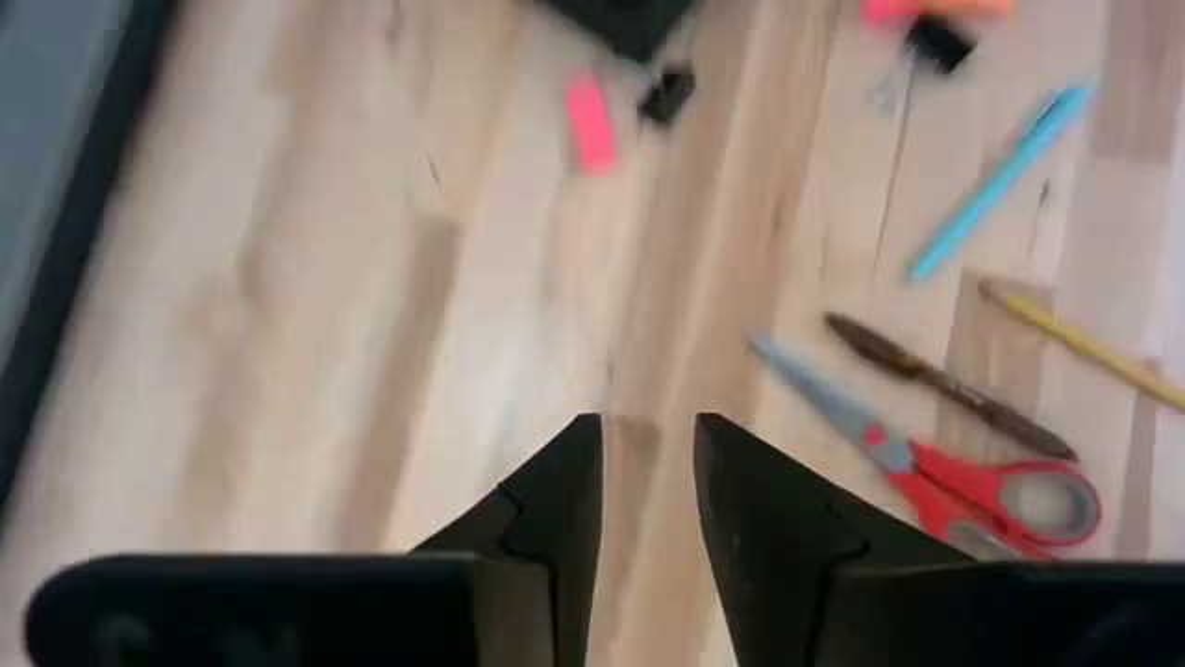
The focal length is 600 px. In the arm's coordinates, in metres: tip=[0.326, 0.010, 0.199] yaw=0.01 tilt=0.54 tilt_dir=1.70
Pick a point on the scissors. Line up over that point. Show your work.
Scissors: at (985, 508)
Where the gripper would land: (648, 450)
Gap right in the picture ≈ 0.162 m
Gap up in the picture ≈ -0.029 m
Picture right, in the arm's axes = (cos(yaw), sin(yaw)) = (cos(0.01), sin(0.01)) = (1.000, 0.010)
Picture up, in the arm's axes = (-sin(yaw), cos(yaw)) = (-0.010, 1.000)
Move = gap right × picture right + gap up × picture up = 0.162 × (1.000, 0.010) + (-0.029) × (-0.010, 1.000) = (0.162, -0.027) m
New position = tip + move = (0.326, 0.010) + (0.162, -0.027) = (0.488, -0.017) m
Distance to move = √(0.162² + (-0.027)²) = 0.164 m
Lined up already (within 0.02 m)? 0.164 ≥ 0.02, so no
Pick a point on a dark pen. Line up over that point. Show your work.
Dark pen: at (891, 358)
Where the gripper would land: (648, 450)
Gap right in the picture ≈ 0.125 m
Gap up in the picture ≈ 0.046 m
Picture right, in the arm's axes = (cos(yaw), sin(yaw)) = (cos(0.01), sin(0.01)) = (1.000, 0.010)
Picture up, in the arm's axes = (-sin(yaw), cos(yaw)) = (-0.010, 1.000)
Move = gap right × picture right + gap up × picture up = 0.125 × (1.000, 0.010) + 0.046 × (-0.010, 1.000) = (0.125, 0.047) m
New position = tip + move = (0.326, 0.010) + (0.125, 0.047) = (0.451, 0.057) m
Distance to move = √(0.125² + 0.047²) = 0.134 m
Lined up already (within 0.02 m)? 0.134 ≥ 0.02, so no
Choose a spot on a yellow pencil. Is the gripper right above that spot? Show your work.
Yellow pencil: at (1022, 308)
Where the gripper would land: (648, 450)
Gap right in the picture ≈ 0.192 m
Gap up in the picture ≈ 0.069 m
Picture right, in the arm's axes = (cos(yaw), sin(yaw)) = (cos(0.01), sin(0.01)) = (1.000, 0.010)
Picture up, in the arm's axes = (-sin(yaw), cos(yaw)) = (-0.010, 1.000)
Move = gap right × picture right + gap up × picture up = 0.192 × (1.000, 0.010) + 0.069 × (-0.010, 1.000) = (0.191, 0.071) m
New position = tip + move = (0.326, 0.010) + (0.191, 0.071) = (0.517, 0.081) m
Distance to move = √(0.191² + 0.071²) = 0.204 m
Lined up (within 0.02 m)? 0.204 ≥ 0.02, so no
